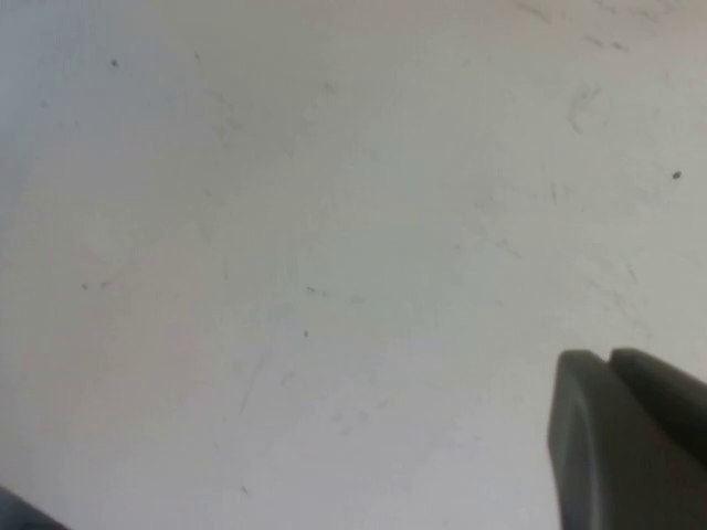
distance from camera to the spot at (554, 24)	34.6 cm.
est. distance the spot at (224, 341) to the spot at (230, 161)	9.8 cm.
the spot at (54, 387) to the spot at (419, 24) dist	27.8 cm.
depth to the spot at (398, 33)	35.2 cm.
the spot at (230, 161) observed depth	36.1 cm.
